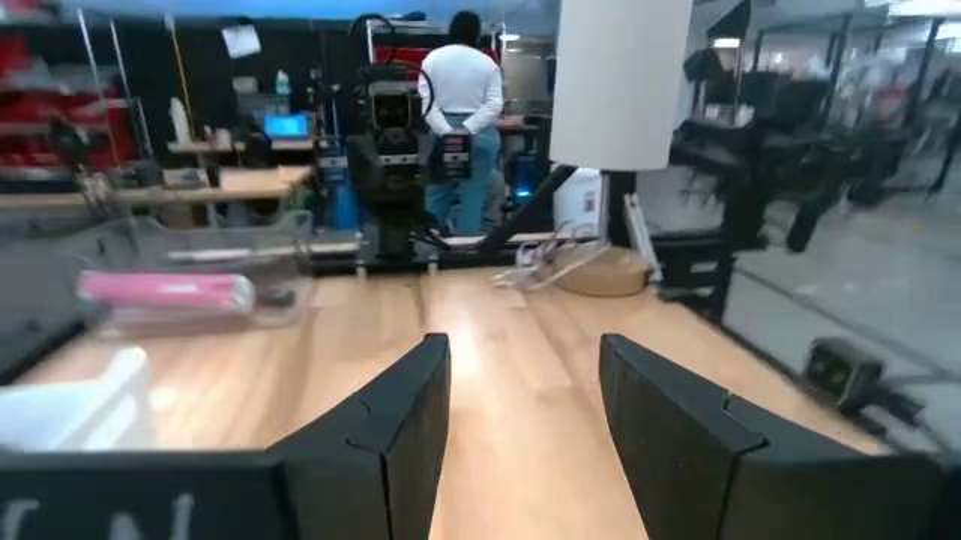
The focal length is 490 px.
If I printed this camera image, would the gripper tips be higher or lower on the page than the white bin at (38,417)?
Higher
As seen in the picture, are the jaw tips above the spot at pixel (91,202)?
No
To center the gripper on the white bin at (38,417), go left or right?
Left
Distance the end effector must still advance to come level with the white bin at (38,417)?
19.5 cm
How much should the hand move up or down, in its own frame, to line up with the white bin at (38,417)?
Down: 16.1 cm
